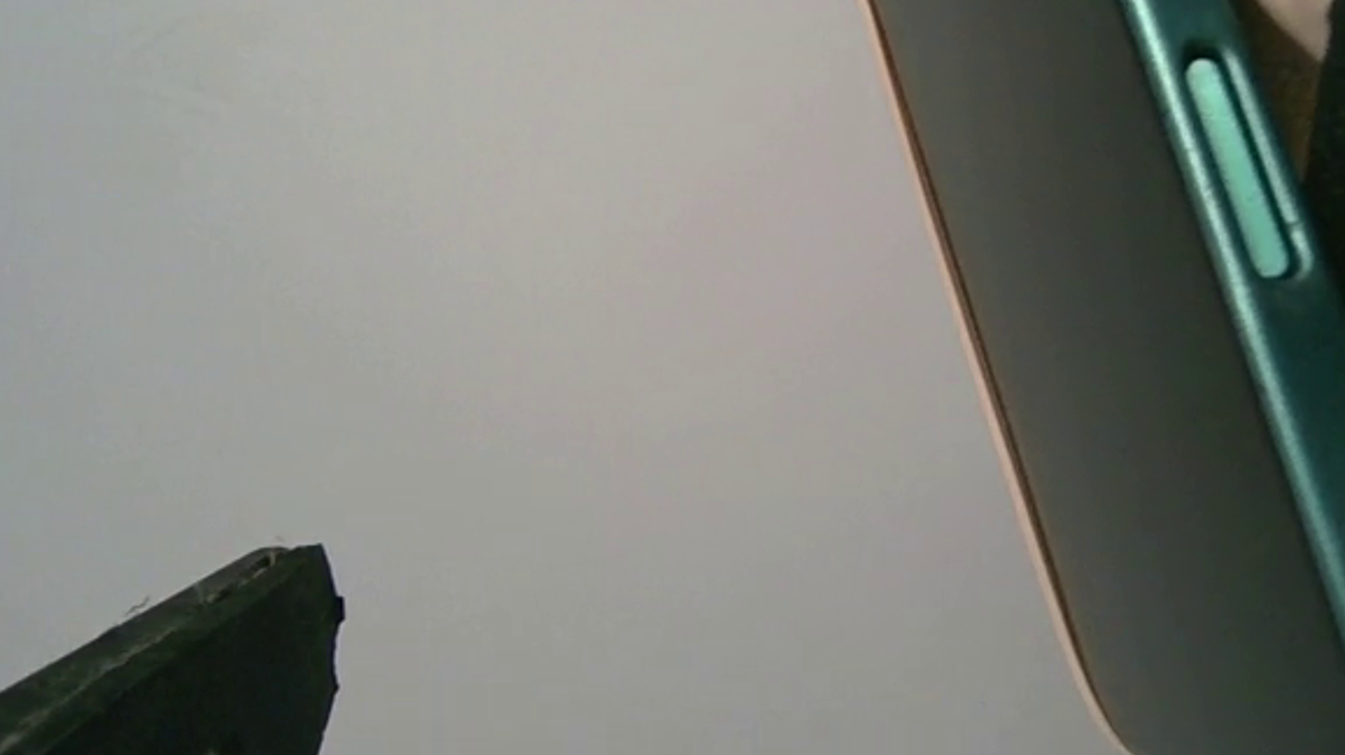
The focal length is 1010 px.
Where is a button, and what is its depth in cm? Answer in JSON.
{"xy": [1208, 89], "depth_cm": 7.2}
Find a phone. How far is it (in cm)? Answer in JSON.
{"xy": [1229, 532], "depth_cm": 7.7}
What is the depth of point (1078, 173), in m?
0.091
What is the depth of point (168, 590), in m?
0.418
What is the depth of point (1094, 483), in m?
0.105
